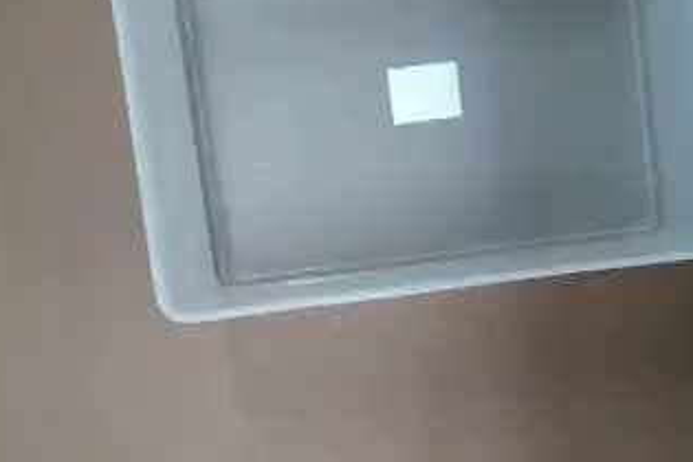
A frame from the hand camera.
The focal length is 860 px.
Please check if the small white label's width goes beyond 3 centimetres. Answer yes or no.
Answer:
yes
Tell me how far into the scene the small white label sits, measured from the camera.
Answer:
56.2 centimetres
